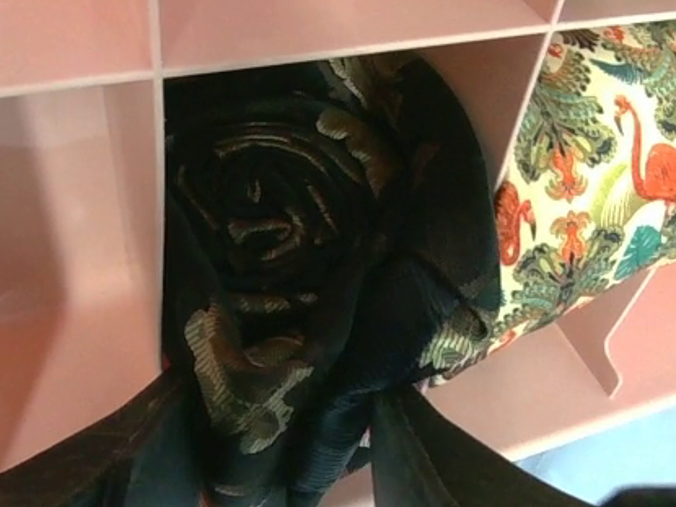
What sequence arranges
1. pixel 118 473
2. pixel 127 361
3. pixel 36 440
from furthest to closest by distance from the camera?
pixel 127 361, pixel 36 440, pixel 118 473

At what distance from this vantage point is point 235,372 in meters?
0.113

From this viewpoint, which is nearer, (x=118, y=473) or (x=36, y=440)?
(x=118, y=473)

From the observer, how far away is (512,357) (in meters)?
0.199

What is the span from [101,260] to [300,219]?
0.090 metres

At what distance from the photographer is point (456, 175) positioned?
121 millimetres

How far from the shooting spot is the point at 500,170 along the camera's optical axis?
0.124 metres

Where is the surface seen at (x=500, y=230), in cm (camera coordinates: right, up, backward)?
(3.0, 0.4, -13.1)

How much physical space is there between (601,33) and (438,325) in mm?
71

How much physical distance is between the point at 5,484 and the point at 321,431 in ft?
0.186

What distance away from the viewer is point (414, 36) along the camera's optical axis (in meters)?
0.096

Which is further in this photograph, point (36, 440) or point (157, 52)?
point (36, 440)

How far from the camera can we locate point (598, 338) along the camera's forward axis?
19.6 centimetres

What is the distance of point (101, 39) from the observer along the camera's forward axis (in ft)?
0.287

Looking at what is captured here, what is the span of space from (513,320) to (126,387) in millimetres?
100

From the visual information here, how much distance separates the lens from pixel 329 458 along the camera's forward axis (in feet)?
0.420

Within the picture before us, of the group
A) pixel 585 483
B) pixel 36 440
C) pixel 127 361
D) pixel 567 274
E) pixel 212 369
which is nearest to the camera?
pixel 212 369

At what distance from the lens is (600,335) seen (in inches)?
7.72

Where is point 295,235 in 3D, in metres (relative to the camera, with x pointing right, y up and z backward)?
(-0.008, 0.003, -0.124)

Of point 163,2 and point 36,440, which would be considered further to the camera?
point 36,440

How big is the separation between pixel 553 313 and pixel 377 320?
5.2 cm

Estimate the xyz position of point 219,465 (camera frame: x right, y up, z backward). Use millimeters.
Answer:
(-21, -38, -123)

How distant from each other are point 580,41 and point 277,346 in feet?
0.274
